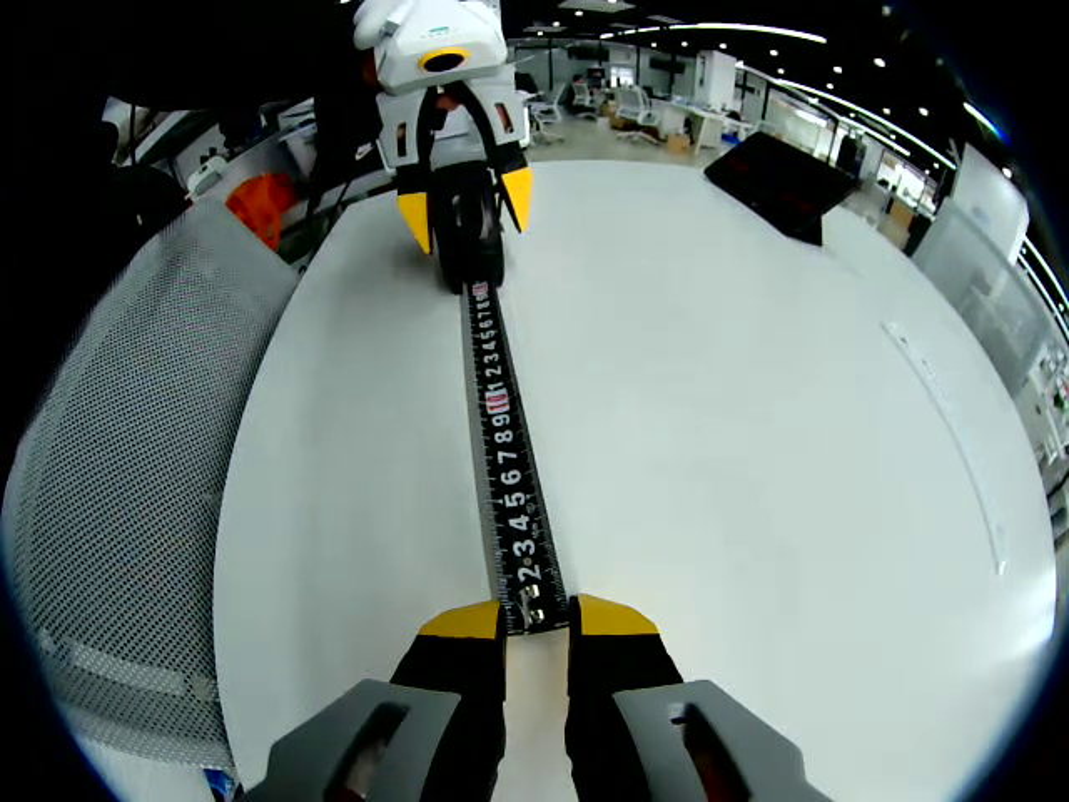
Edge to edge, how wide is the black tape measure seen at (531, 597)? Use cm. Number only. 2.6
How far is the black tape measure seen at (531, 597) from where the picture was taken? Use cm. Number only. 11.5
